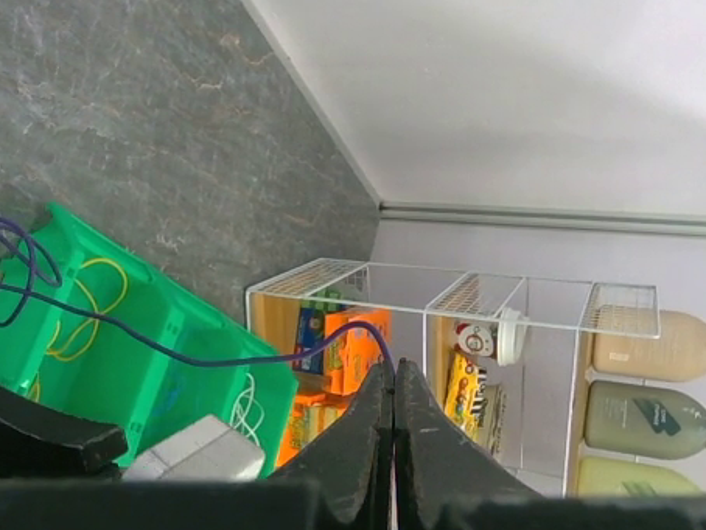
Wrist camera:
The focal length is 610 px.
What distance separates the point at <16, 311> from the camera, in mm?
465
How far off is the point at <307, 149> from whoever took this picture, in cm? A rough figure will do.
89
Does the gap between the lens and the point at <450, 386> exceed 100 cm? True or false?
false
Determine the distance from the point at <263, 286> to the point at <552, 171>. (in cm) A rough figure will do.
49
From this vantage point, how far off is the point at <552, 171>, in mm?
951
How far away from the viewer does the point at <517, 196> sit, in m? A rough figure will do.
1.04
